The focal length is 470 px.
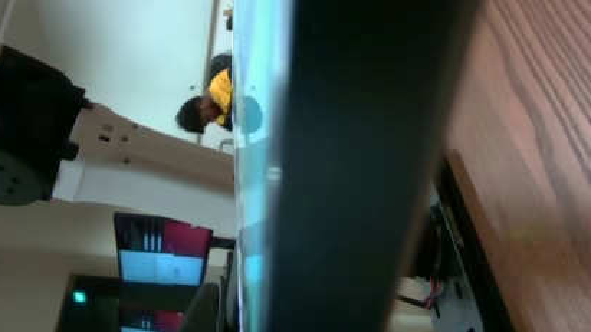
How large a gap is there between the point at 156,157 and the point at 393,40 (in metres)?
0.317

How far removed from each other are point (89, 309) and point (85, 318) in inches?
2.69

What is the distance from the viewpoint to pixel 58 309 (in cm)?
333.0

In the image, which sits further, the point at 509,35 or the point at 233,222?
the point at 509,35

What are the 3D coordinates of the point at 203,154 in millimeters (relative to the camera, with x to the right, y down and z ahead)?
(-73, -9, 361)

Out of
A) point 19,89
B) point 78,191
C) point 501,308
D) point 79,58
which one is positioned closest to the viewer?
point 19,89

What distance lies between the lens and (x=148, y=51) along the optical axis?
2.688 meters

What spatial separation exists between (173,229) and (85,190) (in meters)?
1.234

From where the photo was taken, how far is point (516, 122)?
39.5cm

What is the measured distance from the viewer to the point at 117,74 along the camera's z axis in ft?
9.118

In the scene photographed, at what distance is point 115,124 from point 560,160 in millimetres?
318

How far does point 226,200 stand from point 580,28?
0.278 m

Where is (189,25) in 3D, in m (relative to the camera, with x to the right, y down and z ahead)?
(-0.616, -0.815, 2.598)

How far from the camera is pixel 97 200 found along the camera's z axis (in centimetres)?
33.0

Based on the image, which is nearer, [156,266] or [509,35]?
[509,35]

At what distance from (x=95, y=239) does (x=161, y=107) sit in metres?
1.167

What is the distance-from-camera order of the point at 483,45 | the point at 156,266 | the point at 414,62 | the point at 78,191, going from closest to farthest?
1. the point at 414,62
2. the point at 78,191
3. the point at 483,45
4. the point at 156,266

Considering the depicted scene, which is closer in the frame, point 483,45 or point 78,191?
point 78,191

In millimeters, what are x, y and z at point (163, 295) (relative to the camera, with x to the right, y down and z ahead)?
(-527, 512, 1839)

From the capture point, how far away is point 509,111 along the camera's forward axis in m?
0.406

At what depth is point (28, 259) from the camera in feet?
10.985

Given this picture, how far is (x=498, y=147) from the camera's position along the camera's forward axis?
0.417 metres

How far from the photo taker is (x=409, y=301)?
18.42 inches
